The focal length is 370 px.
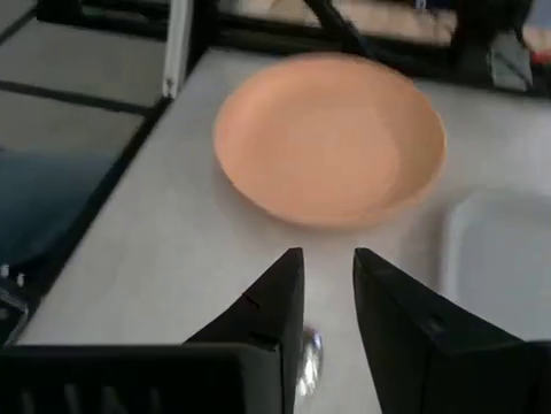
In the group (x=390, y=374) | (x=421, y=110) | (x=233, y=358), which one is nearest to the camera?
(x=233, y=358)

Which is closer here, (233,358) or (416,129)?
(233,358)

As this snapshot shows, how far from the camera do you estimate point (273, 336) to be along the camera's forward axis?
62 mm

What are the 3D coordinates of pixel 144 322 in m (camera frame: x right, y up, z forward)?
(-0.106, -0.094, 0.318)

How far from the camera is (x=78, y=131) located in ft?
1.440

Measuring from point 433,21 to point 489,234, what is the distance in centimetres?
30.6

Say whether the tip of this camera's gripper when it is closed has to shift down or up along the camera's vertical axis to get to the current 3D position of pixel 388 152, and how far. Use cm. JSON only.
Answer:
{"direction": "up", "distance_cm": 7.5}

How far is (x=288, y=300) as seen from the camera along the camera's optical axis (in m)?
0.074

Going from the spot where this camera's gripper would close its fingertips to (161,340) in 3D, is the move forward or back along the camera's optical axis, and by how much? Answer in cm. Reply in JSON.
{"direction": "forward", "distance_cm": 20.1}

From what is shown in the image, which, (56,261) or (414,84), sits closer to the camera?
(56,261)

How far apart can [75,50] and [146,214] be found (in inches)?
11.38

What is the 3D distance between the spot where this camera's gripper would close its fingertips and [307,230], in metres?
0.240

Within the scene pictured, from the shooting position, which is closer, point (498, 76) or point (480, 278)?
point (480, 278)

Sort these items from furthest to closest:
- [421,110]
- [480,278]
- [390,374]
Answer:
[421,110]
[480,278]
[390,374]

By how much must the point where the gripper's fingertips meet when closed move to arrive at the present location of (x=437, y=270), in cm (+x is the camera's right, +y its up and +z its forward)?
(12.1, -3.7, 21.0)

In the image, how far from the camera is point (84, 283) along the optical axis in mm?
340

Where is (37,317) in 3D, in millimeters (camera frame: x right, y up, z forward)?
(-196, -92, 328)

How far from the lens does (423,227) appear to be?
339 millimetres

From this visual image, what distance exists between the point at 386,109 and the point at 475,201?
140 millimetres

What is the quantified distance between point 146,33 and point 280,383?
53.2 centimetres

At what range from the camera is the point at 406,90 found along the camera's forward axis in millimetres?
398

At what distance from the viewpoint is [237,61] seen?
1.553ft

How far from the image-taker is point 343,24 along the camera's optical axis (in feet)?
1.447

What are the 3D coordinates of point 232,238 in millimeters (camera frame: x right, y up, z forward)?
(-38, -29, 350)

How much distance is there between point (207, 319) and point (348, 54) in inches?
13.57

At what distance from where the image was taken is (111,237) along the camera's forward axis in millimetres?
360

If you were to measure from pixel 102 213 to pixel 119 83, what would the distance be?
0.182m
